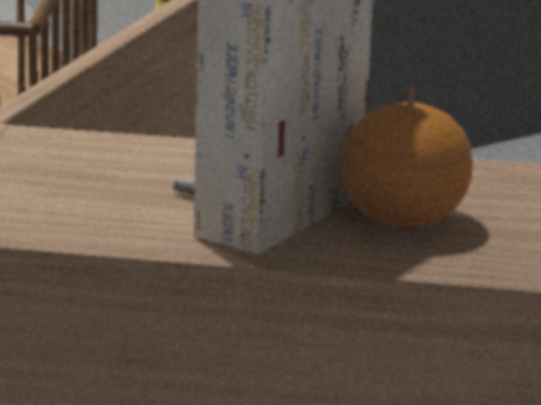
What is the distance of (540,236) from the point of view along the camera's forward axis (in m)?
1.056

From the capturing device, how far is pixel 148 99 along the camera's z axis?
4.510 ft

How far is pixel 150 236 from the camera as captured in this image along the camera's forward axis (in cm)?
104.1

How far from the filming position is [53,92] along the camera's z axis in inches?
48.90

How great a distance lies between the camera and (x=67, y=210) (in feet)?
3.507
